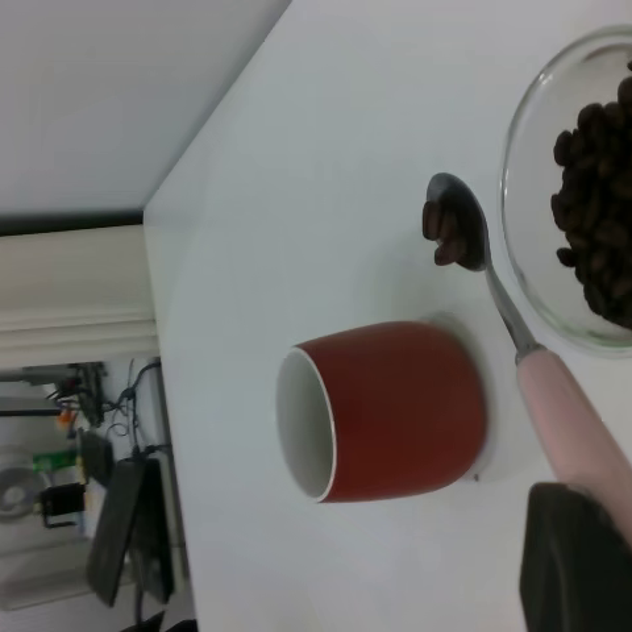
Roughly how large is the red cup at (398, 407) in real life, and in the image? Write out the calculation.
Real span ≈ 11.0 cm
Endpoints: (278, 428), (482, 394)
Apparent span = √((482 - 278)² + (428 - 394)²) = 207 px
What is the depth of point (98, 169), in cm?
87.3
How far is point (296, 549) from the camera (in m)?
0.669
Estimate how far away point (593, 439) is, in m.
0.127
